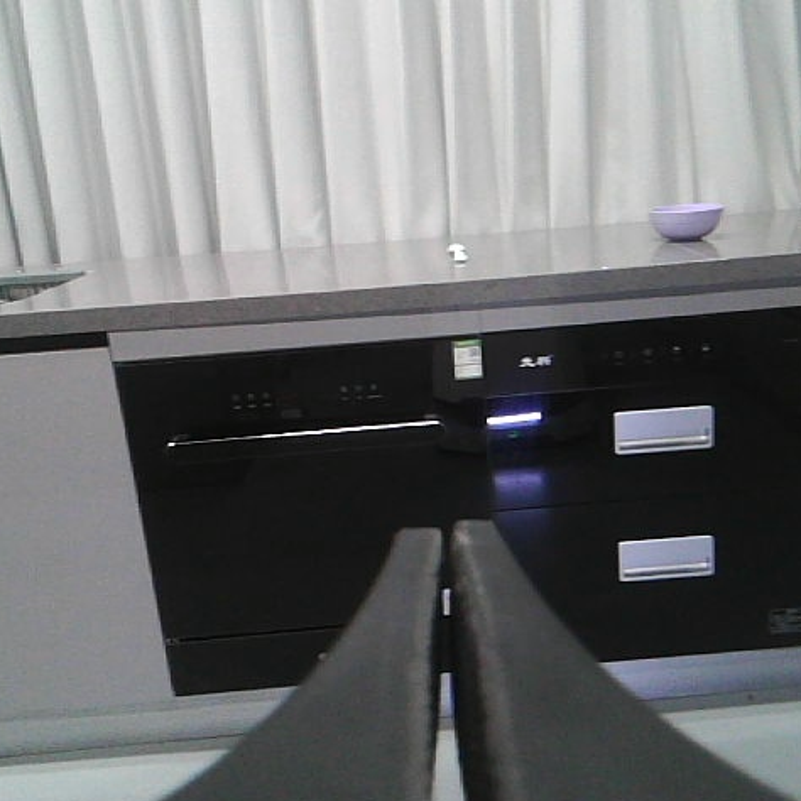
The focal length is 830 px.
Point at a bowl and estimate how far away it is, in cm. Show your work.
Location: (690, 220)
Edges: (651, 222), (717, 222)
Apparent size = 717 - 651 = 66 px
Real size ≈ 11.3 cm
Depth = focal length × real size / apparent size = 830 × 11.3 / 66 = 142.1 cm
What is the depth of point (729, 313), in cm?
134.2
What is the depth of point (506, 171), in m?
1.888
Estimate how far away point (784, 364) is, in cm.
136.8
